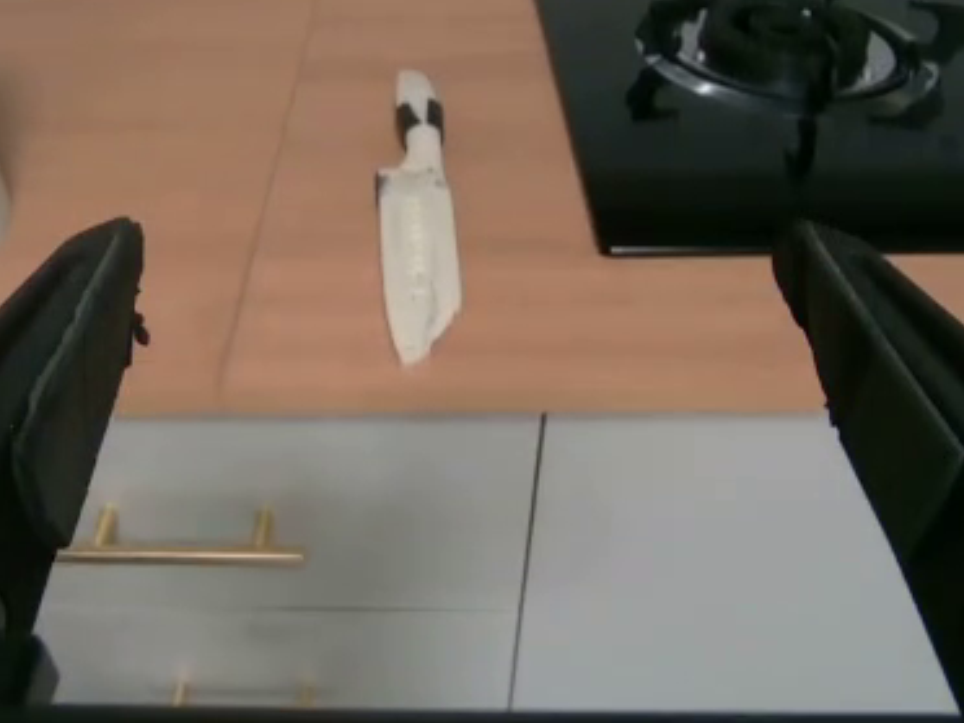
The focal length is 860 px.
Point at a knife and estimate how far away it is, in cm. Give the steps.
Position in the image: (418, 250)
Endpoints: (379, 221), (452, 214)
Apparent size = √((452 - 379)² + (221 - 214)²) = 73 px
Actual size ≈ 4.2 cm
Distance = focal length · actual size / apparent size = 860 · 4.2 / 73 = 49.5 cm
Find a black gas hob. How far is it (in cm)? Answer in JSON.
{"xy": [923, 159], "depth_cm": 55.2}
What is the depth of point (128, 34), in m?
0.72
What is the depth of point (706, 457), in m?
0.47
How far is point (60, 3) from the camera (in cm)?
77.7
